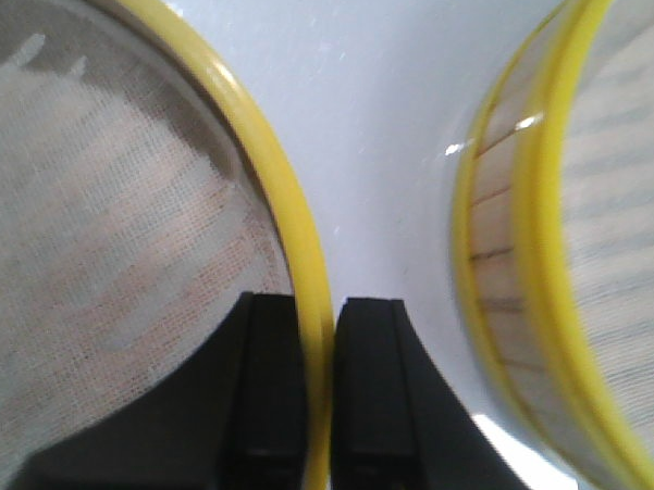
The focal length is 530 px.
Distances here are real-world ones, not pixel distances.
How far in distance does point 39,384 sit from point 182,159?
0.077 metres

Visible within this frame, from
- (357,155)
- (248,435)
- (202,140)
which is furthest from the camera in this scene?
(357,155)

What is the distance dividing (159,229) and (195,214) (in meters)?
0.011

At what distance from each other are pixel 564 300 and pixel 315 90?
0.134 m

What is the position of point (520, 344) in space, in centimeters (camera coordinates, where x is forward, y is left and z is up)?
(14.4, -5.1, -2.6)

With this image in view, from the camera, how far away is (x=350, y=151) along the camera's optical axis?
8.46 inches

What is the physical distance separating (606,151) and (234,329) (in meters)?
0.160

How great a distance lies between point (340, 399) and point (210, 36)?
0.568 feet

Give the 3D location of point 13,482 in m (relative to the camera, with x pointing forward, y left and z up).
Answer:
(0.061, 0.035, -0.026)

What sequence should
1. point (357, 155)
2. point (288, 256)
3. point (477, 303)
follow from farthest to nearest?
point (357, 155) → point (477, 303) → point (288, 256)

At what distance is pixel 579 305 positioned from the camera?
18.9 cm

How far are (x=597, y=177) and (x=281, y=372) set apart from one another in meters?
0.154

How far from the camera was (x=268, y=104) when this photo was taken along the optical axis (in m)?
0.213

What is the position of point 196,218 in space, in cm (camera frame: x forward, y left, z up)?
(14.8, 3.6, 0.7)

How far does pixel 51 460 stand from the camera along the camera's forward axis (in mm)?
62

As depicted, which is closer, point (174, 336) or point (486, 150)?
point (174, 336)

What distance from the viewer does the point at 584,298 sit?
0.619 feet

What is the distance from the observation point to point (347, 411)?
80 mm

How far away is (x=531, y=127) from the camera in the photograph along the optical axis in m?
0.132

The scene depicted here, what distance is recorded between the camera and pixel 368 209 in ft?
0.700

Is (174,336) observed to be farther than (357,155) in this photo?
No

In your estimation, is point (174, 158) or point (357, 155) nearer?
point (174, 158)

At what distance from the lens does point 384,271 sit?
212mm
